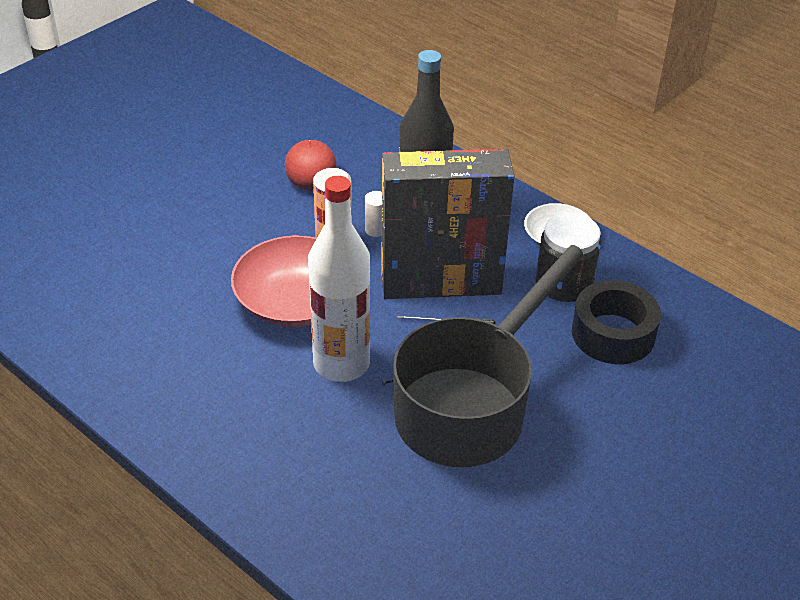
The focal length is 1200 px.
Prompt: Tell me which of the box @ (445, 222) and the spot at pixel (94, 55) sits nearer to the lens.
Response: the box @ (445, 222)

Prompt: Okay, how far behind the bottle @ (339, 290) does the spot at pixel (404, 2) sit? Roughly is fine.
Response: approx. 2.0 m

Prompt: Which lies at the greater depth: the spot at pixel (180, 45) or the pot @ (468, 381)?
Response: the spot at pixel (180, 45)

Prompt: What's the depth to the spot at pixel (354, 317)? Roughly is fine.
Response: approx. 1.5 m

Prompt: How much is the distance from the spot at pixel (286, 482) to the box @ (445, 222)? Roughly is fine.
Response: approx. 0.4 m

